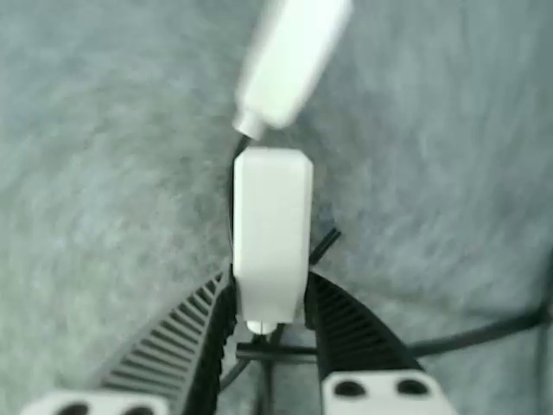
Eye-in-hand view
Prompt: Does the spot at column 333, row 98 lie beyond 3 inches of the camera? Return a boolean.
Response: True

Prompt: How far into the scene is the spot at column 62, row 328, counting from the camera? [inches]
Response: 6 inches

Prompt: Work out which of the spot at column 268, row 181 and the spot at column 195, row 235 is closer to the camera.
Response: The spot at column 268, row 181

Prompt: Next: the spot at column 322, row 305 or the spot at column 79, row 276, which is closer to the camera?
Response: The spot at column 322, row 305

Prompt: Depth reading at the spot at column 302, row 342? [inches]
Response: 6 inches

